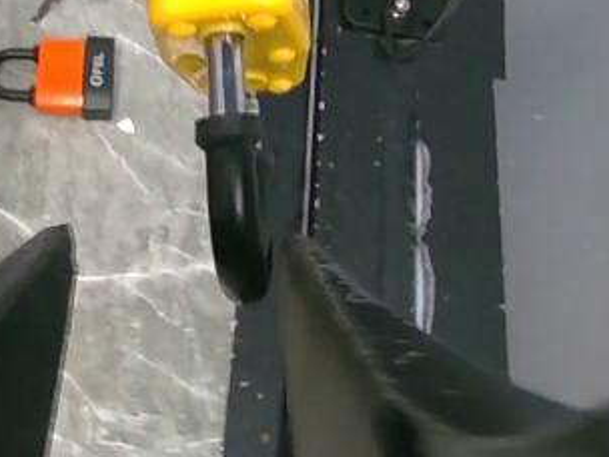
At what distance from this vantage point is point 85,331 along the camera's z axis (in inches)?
15.73

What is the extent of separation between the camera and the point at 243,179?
117mm

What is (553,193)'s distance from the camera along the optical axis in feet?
1.647

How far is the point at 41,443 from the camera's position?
0.125 meters

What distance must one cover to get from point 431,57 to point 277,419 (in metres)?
0.243

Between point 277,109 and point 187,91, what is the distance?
0.056 m

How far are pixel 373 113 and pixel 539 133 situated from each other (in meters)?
0.111

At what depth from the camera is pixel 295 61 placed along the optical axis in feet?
0.420

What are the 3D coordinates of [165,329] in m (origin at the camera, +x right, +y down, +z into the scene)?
(-0.074, 0.053, 0.412)

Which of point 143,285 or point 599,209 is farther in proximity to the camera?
point 599,209

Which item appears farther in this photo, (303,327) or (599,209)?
(599,209)

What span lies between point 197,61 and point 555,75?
446 millimetres

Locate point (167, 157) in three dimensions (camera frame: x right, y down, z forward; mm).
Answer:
(-78, -40, 437)

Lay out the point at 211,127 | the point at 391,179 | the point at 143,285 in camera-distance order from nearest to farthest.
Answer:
1. the point at 211,127
2. the point at 143,285
3. the point at 391,179

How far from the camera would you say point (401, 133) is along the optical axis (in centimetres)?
48.2

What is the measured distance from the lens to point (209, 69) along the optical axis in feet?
0.389

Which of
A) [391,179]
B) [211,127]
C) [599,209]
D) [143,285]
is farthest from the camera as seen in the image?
[599,209]

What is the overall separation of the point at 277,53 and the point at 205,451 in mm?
315

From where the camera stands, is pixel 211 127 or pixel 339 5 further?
pixel 339 5

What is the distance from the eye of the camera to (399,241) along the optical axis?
462 millimetres

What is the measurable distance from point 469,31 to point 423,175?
0.363 feet

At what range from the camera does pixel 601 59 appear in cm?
54.3

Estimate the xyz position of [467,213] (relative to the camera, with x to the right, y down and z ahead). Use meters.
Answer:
(0.095, -0.010, 0.480)
